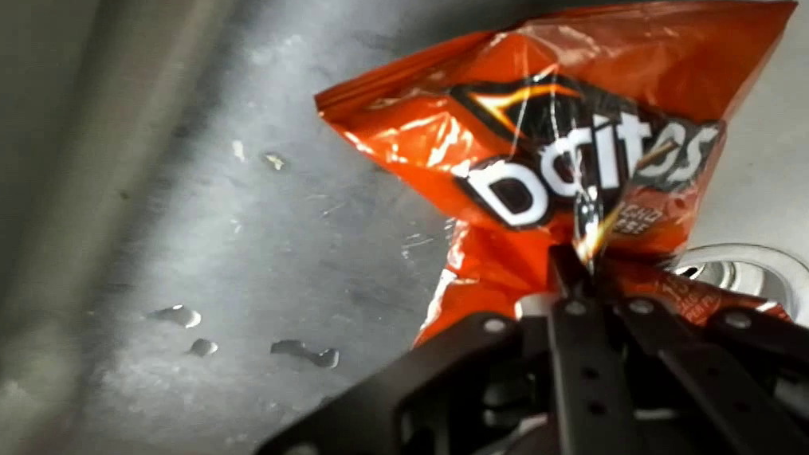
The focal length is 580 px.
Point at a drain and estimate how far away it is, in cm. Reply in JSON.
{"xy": [753, 269], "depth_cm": 28.1}
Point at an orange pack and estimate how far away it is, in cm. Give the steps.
Location: (544, 122)
Edges: (550, 14), (584, 259)
Span in pixels = √((584 - 550)² + (259 - 14)²) = 247 px
True span ≈ 6.0 cm
Distance from the camera = focal length · true span / span in pixels = 580 · 6.0 / 247 = 14.1 cm
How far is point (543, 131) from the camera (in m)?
0.14
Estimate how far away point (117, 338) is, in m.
0.26
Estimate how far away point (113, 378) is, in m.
0.27
